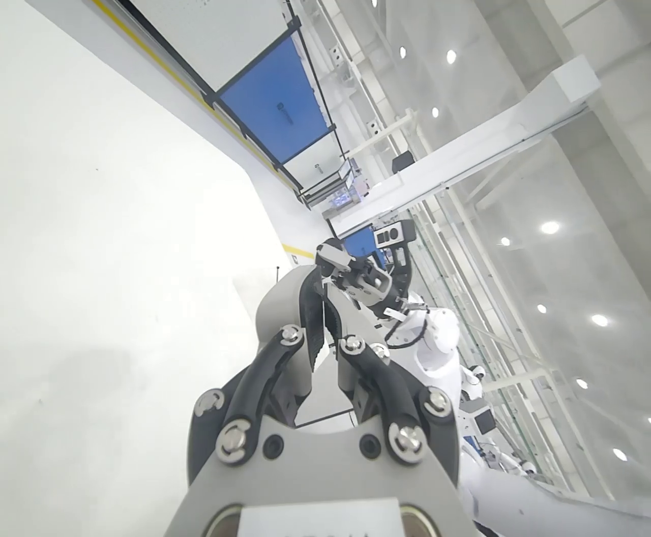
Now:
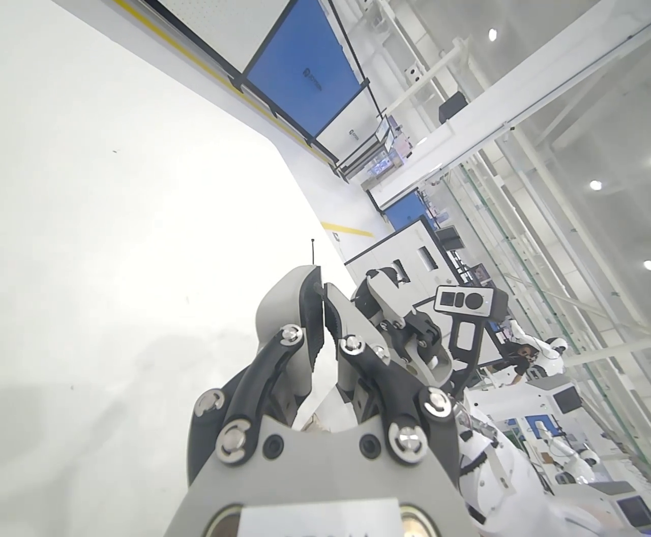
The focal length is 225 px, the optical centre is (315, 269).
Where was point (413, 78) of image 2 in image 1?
[373, 130]
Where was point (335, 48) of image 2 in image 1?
[307, 90]
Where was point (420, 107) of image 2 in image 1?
[377, 155]
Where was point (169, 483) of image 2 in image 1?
[125, 503]
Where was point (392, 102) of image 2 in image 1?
[355, 147]
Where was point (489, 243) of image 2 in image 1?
[428, 279]
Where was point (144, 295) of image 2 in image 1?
[116, 310]
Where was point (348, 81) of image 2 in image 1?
[317, 120]
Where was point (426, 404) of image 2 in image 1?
on the gripper
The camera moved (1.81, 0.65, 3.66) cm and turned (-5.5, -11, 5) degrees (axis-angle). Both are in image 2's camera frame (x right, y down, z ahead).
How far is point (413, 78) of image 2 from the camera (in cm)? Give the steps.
Match in image 1: (373, 130)
Lens distortion: small
Without the rotation = (373, 130) rotated by (5.5, 11, -5) degrees = (413, 79)
Shift in y = 79 - 78 = 1 px, too small to triangulate
Depth: about 340.9 cm
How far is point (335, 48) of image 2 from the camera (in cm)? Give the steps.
Match in image 1: (307, 90)
Lens distortion: small
Without the rotation = (307, 90) rotated by (5.5, 11, -5) degrees = (334, 50)
Shift in y = 50 - 48 = 2 px, too small to triangulate
Depth: about 203.6 cm
